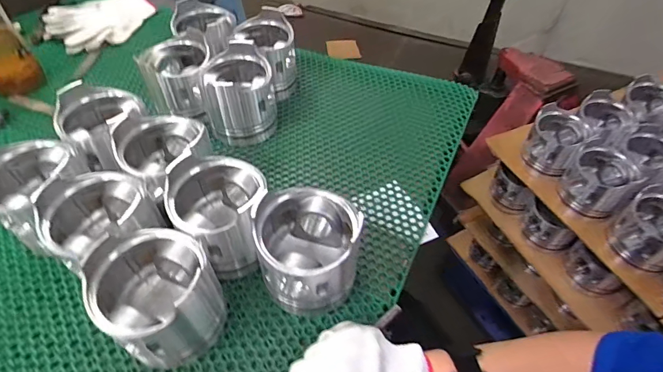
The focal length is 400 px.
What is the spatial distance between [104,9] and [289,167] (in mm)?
566

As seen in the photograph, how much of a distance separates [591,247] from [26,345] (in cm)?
80.3

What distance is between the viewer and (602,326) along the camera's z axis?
0.72m

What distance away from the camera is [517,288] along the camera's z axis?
0.91m

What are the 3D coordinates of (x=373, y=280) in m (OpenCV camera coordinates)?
(0.049, 0.108, 0.458)

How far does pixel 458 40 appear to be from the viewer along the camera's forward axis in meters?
1.66

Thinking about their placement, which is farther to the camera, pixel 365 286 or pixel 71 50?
pixel 71 50

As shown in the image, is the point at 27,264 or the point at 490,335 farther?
the point at 490,335

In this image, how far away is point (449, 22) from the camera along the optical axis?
1631mm

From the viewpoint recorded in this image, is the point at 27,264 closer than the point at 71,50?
Yes

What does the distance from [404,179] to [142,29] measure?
0.62m

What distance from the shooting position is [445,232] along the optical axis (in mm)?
1280

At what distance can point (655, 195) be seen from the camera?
636 millimetres

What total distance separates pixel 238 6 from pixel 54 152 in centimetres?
111.0

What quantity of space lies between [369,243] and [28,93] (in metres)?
0.63

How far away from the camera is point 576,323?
780mm

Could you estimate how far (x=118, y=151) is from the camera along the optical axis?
0.45m

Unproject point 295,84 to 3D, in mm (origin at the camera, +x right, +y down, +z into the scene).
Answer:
(-62, -174, 688)

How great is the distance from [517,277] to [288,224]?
0.66m

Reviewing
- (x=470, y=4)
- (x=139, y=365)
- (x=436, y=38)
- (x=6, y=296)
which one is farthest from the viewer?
(x=436, y=38)

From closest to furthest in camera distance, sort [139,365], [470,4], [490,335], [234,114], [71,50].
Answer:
[139,365] < [234,114] < [71,50] < [490,335] < [470,4]

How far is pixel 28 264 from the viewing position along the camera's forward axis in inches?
18.24

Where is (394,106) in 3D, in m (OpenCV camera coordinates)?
(0.103, -0.130, 0.654)
